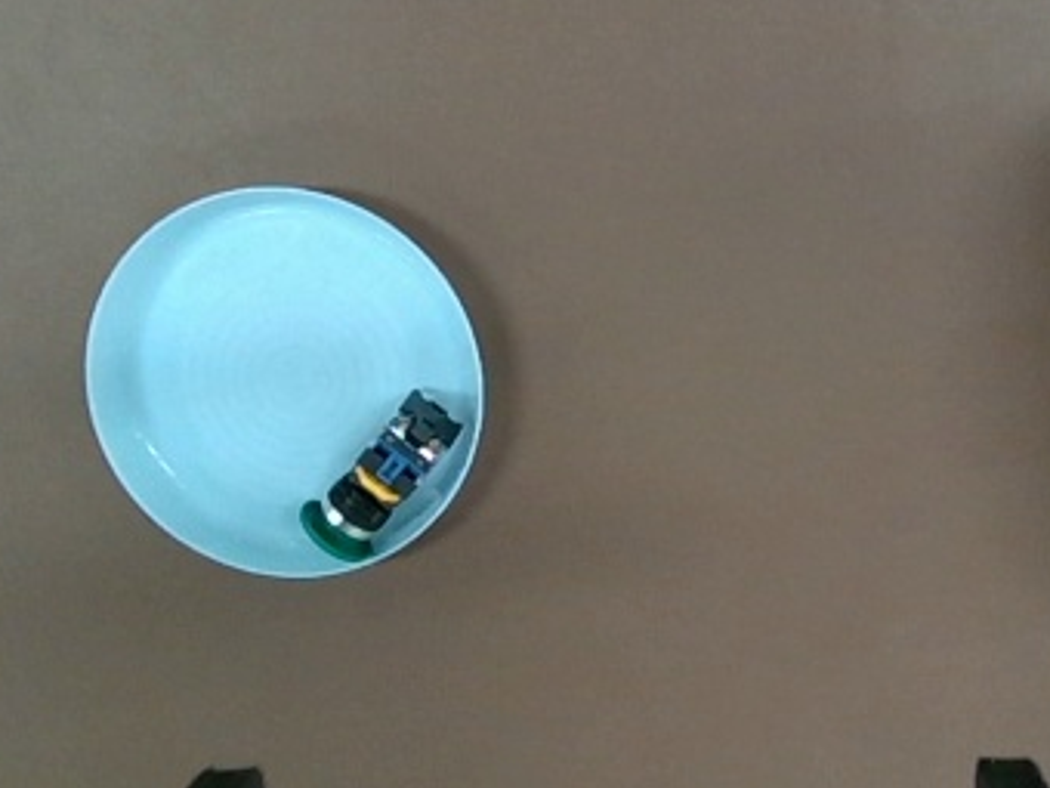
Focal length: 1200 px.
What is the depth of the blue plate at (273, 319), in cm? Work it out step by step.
Actual size ≈ 18.3 cm
Opposite edges: (88, 383), (480, 383)
Size in the image = 480 − 88 = 392 px
Distance = focal length × actual size ÷ size in the image = 1200 × 18.3 ÷ 392 = 56.0 cm
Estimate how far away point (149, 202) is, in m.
0.559
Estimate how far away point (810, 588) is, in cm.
58.4
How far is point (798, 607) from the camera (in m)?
0.585
